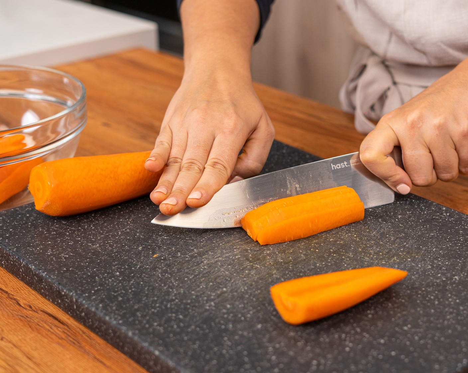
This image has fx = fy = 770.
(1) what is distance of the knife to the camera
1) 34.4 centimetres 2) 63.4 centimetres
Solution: 2
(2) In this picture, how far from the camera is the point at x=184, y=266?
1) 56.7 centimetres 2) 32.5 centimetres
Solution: 1
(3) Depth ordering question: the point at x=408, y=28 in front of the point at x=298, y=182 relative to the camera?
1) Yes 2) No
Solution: 2
